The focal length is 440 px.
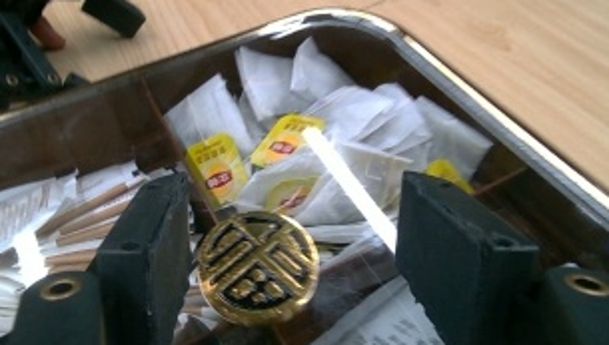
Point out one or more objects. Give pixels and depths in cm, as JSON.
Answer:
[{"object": "metal tray", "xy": [434, 62], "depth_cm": 21.0}, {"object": "round gold-and-black disc", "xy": [258, 266], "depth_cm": 11.8}]

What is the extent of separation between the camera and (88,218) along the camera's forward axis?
0.174 m

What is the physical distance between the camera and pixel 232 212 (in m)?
0.189

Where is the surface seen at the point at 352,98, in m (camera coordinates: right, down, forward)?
(0.021, -0.034, 0.204)

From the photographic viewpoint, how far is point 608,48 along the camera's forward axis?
32.0 cm

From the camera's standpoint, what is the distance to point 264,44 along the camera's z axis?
22.4cm

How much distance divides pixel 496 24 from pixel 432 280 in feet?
0.982

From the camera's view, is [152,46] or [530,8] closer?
[152,46]

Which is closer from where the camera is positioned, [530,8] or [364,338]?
[364,338]

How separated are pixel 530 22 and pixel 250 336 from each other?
31.4 cm

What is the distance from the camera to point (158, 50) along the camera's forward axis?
0.305 metres

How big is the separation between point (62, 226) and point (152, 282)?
0.413 ft

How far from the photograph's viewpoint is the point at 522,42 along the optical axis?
32.1cm

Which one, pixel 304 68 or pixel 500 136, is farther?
pixel 304 68

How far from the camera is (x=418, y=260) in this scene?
0.309ft

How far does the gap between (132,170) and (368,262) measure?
0.376 ft

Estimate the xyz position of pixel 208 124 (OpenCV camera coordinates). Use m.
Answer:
(-0.046, -0.023, 0.203)

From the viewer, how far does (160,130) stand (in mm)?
220
